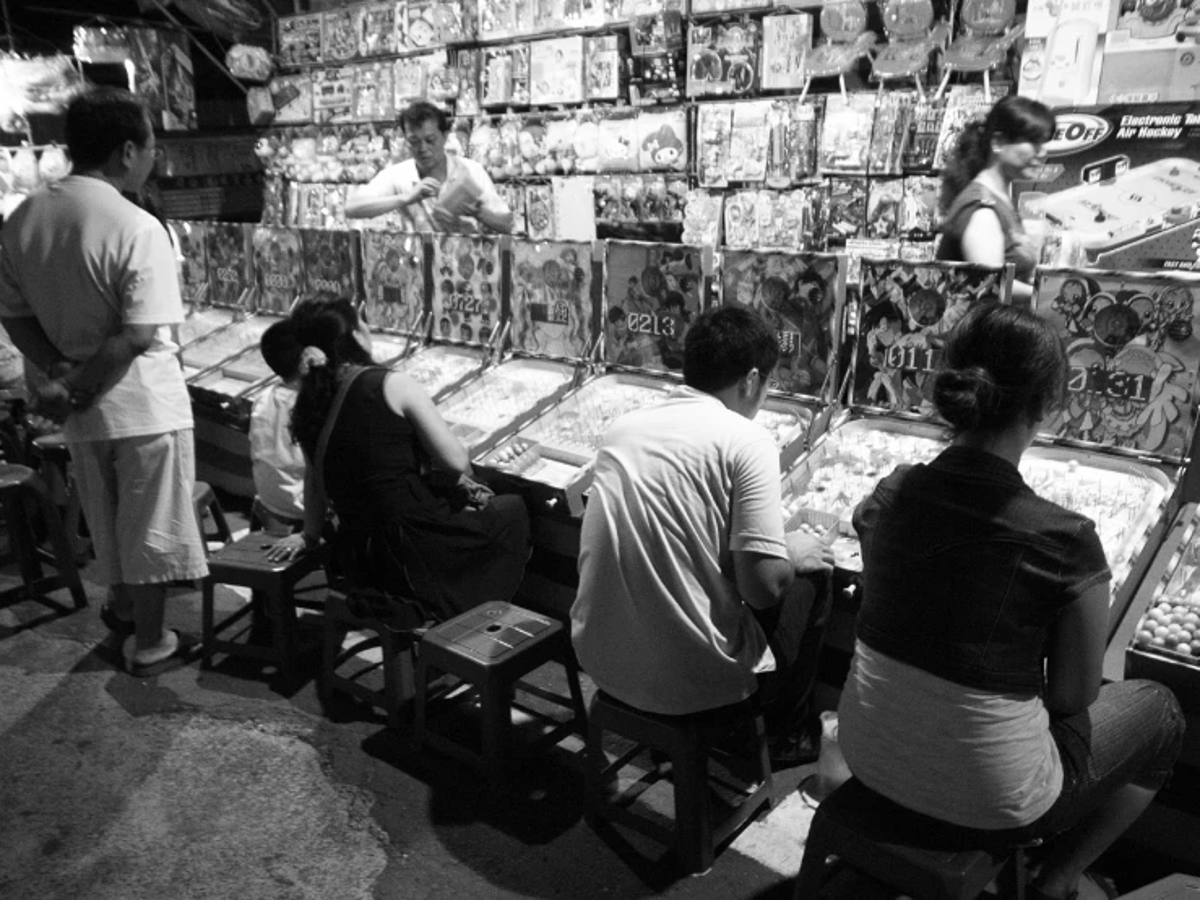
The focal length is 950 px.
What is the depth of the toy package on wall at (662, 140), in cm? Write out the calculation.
Edge pixels: (662, 111), (662, 171)
True span ≈ 33.2 cm
Apparent span = 171 − 111 = 60 px
Depth = focal length × true span ÷ apparent span = 950 × 33.2 ÷ 60 = 525.7 cm
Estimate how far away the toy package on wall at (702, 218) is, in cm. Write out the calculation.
Edge pixels: (701, 188), (701, 247)
True span ≈ 32.4 cm
Apparent span = 247 − 188 = 59 px
Depth = focal length × true span ÷ apparent span = 950 × 32.4 ÷ 59 = 521.7 cm
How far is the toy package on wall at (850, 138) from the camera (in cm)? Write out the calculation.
Edge pixels: (850, 93), (842, 173)
True span ≈ 39.8 cm
Apparent span = √((850 − 842)² + (173 − 93)²) = 80 px
Depth = focal length × true span ÷ apparent span = 950 × 39.8 ÷ 80 = 472.6 cm
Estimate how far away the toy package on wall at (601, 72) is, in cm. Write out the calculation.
Edge pixels: (604, 35), (604, 101)
True span ≈ 37.8 cm
Apparent span = 101 − 35 = 66 px
Depth = focal length × true span ÷ apparent span = 950 × 37.8 ÷ 66 = 544.1 cm
